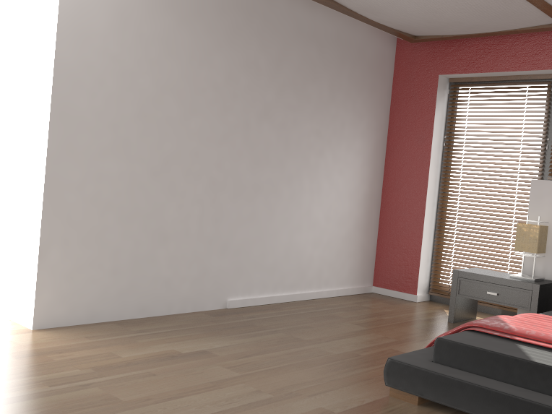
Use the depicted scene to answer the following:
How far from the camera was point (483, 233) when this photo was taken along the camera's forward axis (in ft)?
18.5

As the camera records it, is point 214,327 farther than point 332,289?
No

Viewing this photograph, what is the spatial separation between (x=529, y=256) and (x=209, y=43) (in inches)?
112

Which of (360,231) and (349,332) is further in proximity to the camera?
(360,231)

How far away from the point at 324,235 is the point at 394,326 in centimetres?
120

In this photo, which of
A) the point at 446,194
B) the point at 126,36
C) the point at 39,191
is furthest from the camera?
the point at 446,194

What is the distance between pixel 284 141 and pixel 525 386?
114 inches

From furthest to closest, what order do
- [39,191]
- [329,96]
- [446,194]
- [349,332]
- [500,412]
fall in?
[446,194], [329,96], [349,332], [39,191], [500,412]

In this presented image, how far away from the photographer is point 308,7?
17.0 ft

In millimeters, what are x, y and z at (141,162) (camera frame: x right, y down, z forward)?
(-868, -286, 4203)

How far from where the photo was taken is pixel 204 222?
462 cm

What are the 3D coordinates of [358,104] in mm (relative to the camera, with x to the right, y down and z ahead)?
(746, -932, 5792)

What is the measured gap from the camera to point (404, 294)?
5.95 m

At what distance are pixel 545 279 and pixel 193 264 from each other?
107 inches

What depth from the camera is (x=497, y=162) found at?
5.59 metres

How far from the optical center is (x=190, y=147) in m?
4.47

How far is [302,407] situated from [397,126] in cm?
381

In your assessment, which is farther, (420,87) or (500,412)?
(420,87)

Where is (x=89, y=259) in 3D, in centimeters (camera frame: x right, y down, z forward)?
(-114, 32, 400)

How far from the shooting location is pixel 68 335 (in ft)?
12.2

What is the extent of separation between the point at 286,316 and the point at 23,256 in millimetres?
1869

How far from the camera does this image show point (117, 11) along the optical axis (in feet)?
13.0

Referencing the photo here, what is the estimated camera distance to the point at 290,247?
5.31m
